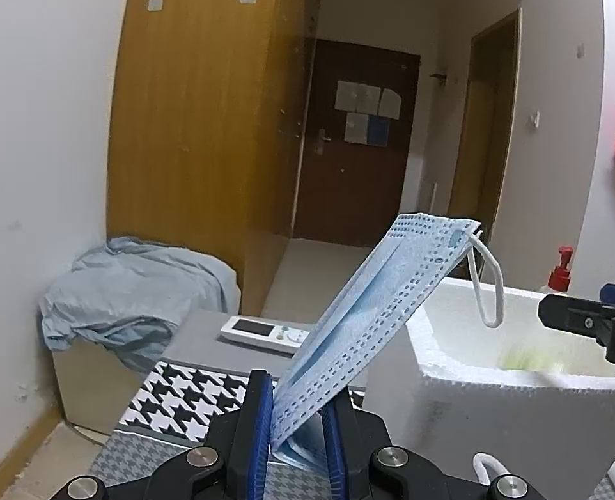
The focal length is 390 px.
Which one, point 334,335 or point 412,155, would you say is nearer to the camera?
point 334,335

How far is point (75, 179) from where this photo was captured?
3.865 ft

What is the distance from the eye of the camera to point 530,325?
12.68 inches

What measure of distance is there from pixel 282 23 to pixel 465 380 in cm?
162.8

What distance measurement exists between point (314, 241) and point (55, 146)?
10.189 ft

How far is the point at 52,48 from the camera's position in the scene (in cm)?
88.4

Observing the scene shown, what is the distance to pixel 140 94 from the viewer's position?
4.307 ft

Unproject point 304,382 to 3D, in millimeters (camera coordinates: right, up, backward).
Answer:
(-1, -37, -106)

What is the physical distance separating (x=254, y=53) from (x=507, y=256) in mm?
1548

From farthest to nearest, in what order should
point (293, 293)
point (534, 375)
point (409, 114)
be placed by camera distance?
point (409, 114), point (293, 293), point (534, 375)

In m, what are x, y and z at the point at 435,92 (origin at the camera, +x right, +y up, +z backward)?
(1.250, 1.552, -3.495)

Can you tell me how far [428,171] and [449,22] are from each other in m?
1.50

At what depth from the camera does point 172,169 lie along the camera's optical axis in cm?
138.8

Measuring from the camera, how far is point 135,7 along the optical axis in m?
1.21

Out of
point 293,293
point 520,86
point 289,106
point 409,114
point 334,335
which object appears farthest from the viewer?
point 409,114

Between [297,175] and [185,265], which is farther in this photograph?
[297,175]

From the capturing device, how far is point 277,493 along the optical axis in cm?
27.2

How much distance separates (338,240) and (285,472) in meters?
3.79

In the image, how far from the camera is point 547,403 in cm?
17.4

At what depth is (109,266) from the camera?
1.26m

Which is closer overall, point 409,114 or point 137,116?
point 137,116

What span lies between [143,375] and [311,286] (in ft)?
6.13

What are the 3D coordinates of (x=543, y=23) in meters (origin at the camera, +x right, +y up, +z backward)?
(1.216, 1.189, -1.515)
